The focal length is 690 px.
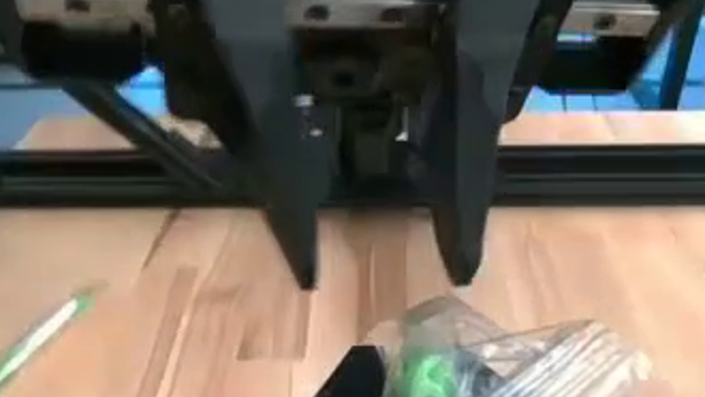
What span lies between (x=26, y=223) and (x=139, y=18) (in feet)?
1.472

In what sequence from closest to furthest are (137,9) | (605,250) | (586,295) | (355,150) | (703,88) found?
(137,9)
(586,295)
(605,250)
(355,150)
(703,88)

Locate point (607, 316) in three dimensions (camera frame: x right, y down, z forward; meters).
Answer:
(0.173, 0.081, 0.464)

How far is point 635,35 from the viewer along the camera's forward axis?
20.4cm

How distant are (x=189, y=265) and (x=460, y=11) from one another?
1.308ft

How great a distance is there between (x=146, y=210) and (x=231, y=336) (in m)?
0.187

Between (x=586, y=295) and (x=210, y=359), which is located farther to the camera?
(x=586, y=295)

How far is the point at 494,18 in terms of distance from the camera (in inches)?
6.49

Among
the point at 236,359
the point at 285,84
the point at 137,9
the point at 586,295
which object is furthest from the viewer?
the point at 586,295

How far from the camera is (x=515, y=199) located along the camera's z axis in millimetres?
584

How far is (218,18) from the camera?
0.152 meters

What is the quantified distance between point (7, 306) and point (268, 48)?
41.8cm

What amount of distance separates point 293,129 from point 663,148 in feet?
1.873

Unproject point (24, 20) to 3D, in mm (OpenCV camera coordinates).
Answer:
(-88, -47, 187)

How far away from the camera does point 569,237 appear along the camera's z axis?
54.4 centimetres

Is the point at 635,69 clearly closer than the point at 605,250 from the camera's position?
Yes

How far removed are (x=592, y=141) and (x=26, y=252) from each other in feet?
1.677

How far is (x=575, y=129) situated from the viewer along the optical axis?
0.692 meters

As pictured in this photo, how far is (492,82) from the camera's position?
0.511ft

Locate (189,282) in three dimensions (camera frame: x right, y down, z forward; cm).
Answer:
(-12.0, 6.3, 50.5)

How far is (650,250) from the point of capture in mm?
528

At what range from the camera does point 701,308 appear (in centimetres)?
46.9

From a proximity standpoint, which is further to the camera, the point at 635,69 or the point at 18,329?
the point at 18,329
